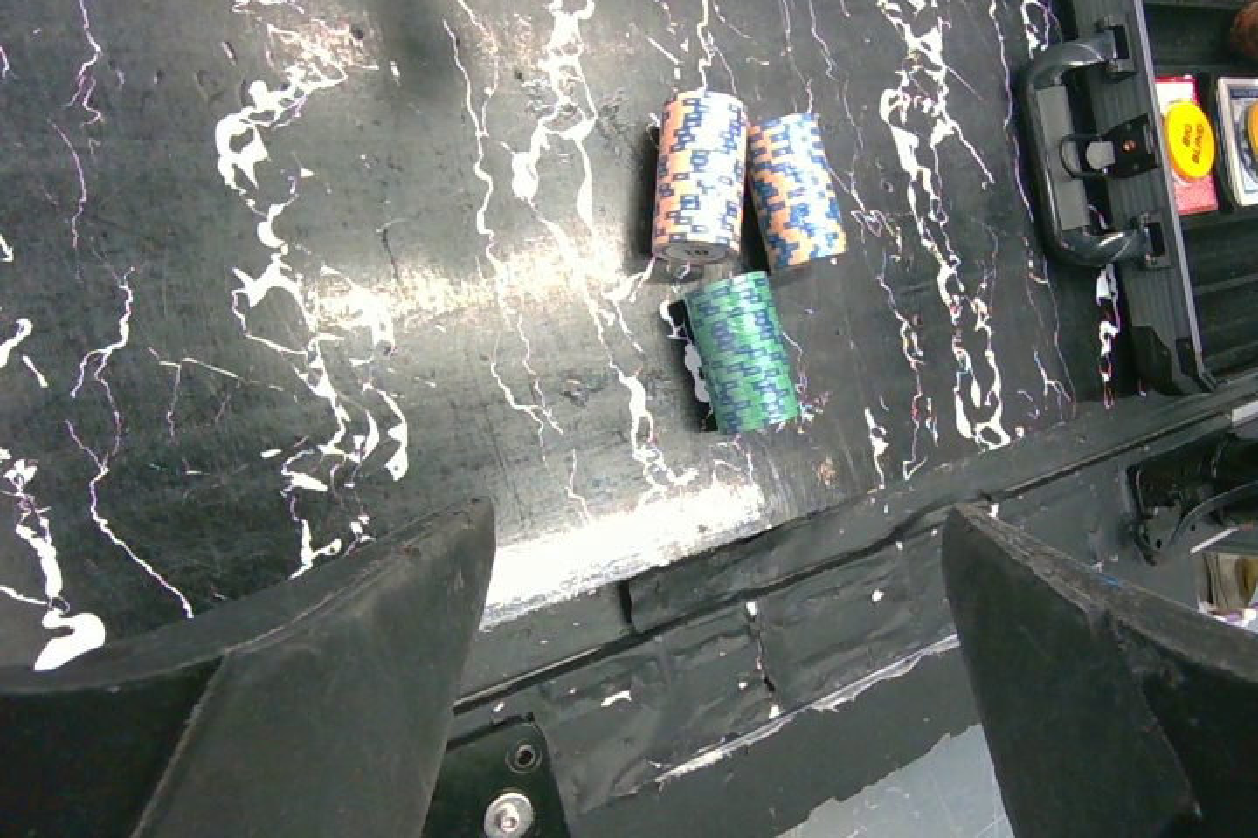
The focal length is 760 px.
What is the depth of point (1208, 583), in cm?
55.3
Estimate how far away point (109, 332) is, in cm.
26.0
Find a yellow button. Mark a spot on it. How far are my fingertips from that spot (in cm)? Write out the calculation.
Where the fingertips would meet: at (714, 516), depth ~ 14.9 cm
Yellow button: at (1190, 131), depth ~ 48.4 cm
Forward = object depth - fingertip depth = 48.4 - 14.9 = 33.5 cm
Right of the fingertips ~ 30.3 cm
Down from the fingertips ~ -20.9 cm
Straight-line distance = sqrt(forward**2 + right**2 + down**2) = sqrt(33.5**2 + 30.3**2 + (-20.9)**2) = 49.8 cm
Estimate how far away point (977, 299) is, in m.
0.450
